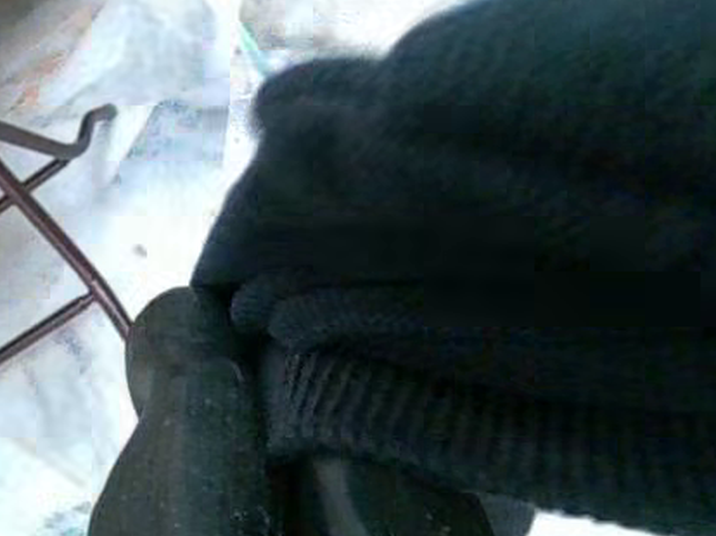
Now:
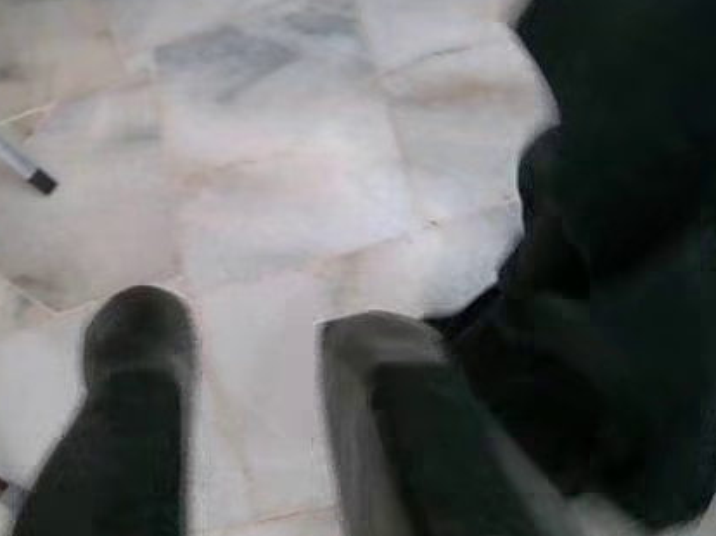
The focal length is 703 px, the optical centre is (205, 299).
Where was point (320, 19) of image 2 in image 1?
hidden
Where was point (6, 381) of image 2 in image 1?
hidden
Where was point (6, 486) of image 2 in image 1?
hidden
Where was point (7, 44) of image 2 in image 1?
[330, 12]
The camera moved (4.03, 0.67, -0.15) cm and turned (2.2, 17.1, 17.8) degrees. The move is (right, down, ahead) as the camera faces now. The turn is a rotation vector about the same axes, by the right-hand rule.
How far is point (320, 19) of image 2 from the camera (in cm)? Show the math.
Match in image 1: hidden, so can't triangulate
Depth ≈ 87.4 cm
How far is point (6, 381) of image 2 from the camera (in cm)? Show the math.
Match in image 1: hidden, so can't triangulate
Depth ≈ 85.9 cm
